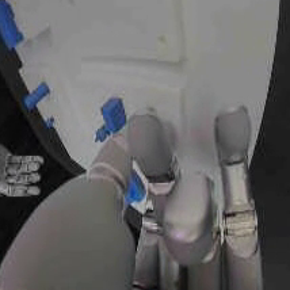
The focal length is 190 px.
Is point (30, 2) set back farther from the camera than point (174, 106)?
Yes

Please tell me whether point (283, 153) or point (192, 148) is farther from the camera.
Point (192, 148)

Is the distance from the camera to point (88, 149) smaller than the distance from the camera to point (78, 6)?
No

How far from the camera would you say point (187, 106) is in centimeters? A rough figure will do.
13 cm

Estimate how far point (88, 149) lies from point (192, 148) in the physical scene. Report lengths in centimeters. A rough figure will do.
21 cm

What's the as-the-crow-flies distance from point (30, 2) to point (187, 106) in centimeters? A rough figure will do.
18 cm

